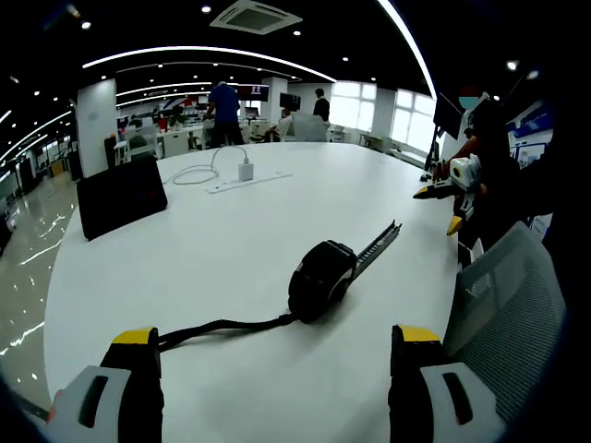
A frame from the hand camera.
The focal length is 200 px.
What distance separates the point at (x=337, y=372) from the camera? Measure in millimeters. About 163 mm.
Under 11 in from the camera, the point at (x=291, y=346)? Yep
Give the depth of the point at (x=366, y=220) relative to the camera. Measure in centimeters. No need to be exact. 44 cm, roughly.
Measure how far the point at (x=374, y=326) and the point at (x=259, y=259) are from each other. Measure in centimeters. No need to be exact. It's about 19 cm.
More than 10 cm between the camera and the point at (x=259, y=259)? Yep
